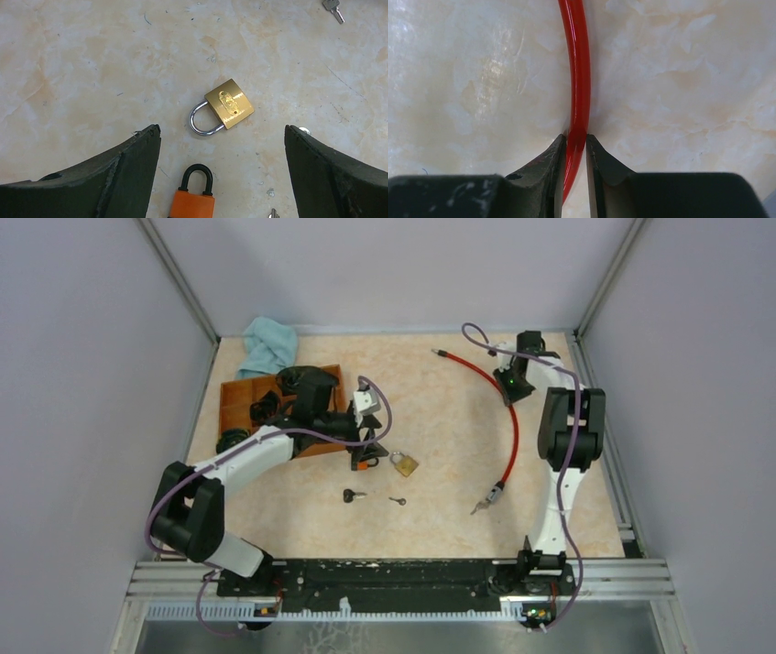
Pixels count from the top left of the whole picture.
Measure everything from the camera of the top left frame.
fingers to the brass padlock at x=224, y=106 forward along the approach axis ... 9.1 cm
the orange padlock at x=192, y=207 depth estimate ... 24.1 cm
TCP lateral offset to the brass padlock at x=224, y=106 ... right: 0.2 cm
